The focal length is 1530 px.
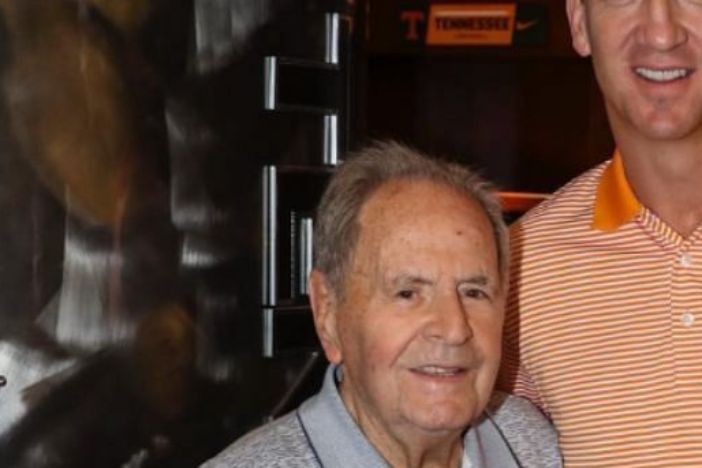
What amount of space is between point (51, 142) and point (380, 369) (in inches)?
20.6

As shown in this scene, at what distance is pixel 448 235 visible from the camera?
1503mm

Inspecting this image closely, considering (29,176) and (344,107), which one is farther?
(344,107)

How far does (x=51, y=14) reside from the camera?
1.76 metres

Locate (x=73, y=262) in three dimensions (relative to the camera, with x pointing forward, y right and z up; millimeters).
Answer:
(1807, -323, -33)

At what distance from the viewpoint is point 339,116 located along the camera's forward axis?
2.12 metres

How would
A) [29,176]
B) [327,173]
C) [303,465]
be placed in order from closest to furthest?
[303,465] < [29,176] < [327,173]

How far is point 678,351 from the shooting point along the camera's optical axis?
5.16ft

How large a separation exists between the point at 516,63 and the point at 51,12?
2750 mm

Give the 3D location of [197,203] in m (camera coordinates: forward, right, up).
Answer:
(1.91, -0.19, 0.04)

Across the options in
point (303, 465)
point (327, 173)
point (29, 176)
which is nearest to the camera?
point (303, 465)

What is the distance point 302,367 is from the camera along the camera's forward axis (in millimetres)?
2075

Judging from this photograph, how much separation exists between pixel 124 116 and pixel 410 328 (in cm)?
53

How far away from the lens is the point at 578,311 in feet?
5.46

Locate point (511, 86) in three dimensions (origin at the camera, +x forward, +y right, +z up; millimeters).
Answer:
(4398, 465, 428)

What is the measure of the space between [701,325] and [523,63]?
285 cm

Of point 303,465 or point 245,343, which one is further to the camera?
point 245,343

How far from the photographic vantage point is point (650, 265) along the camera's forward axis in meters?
1.62

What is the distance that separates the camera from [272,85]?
1988mm

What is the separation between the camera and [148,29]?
184 cm

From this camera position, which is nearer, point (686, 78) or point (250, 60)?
point (686, 78)

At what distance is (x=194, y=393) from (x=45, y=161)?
37 centimetres

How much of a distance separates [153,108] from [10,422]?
1.33ft
